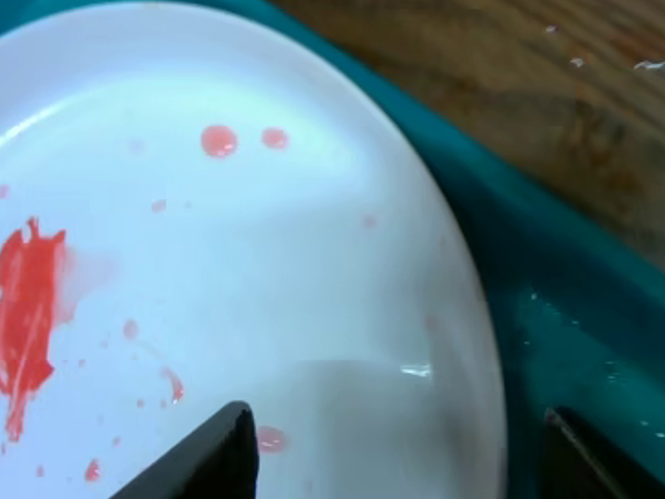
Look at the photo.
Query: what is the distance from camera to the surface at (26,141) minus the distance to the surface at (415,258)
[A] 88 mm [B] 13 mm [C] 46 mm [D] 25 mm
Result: C
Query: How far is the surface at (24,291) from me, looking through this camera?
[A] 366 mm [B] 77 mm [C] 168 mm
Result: C
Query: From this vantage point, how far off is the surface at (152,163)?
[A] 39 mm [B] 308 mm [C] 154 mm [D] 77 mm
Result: C
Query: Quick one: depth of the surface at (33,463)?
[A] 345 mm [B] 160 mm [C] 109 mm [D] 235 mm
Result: B
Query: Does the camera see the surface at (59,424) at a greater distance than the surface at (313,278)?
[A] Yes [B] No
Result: A
